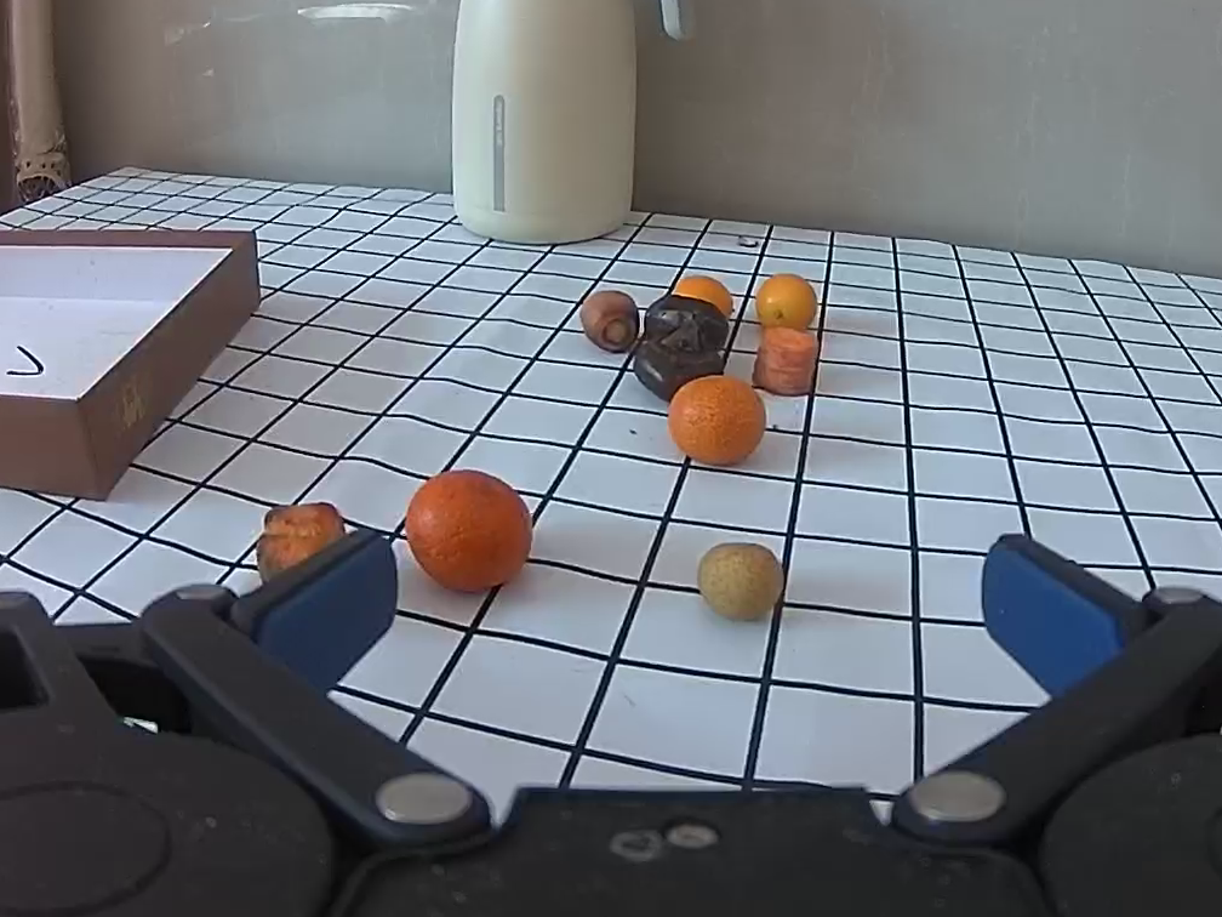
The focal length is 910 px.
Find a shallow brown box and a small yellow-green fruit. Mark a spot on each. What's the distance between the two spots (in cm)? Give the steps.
Shallow brown box: pixel (51, 348), depth ≈ 41.9 cm
Small yellow-green fruit: pixel (738, 577), depth ≈ 28.1 cm
Offset in the image plane ≈ 38.6 cm
Depth offset = 41.9 − 28.1 = 13.8 cm
Straight-line distance = √(offset in the image plane² + depth offset²) = √(38.6² + 13.8²) = 41.0 cm
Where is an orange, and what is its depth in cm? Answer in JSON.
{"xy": [469, 529], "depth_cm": 27.9}
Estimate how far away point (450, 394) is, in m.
0.42
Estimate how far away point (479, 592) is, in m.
0.29
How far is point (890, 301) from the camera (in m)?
0.57
